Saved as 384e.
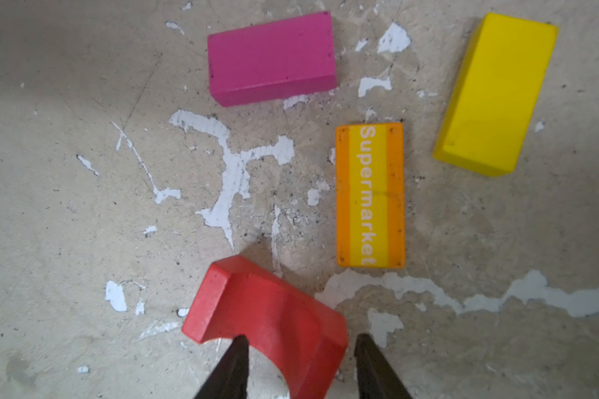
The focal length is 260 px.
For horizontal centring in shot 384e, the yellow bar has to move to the left.
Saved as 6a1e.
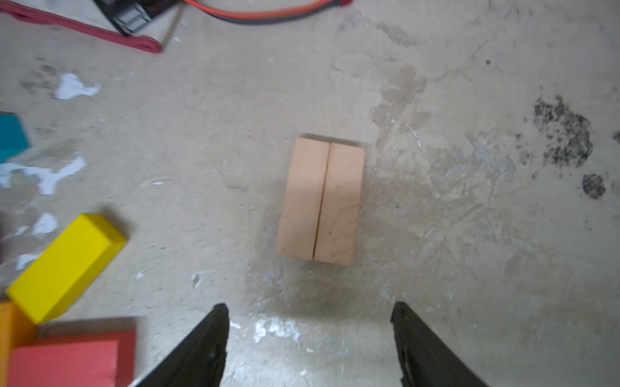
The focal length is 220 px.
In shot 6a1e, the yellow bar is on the left.
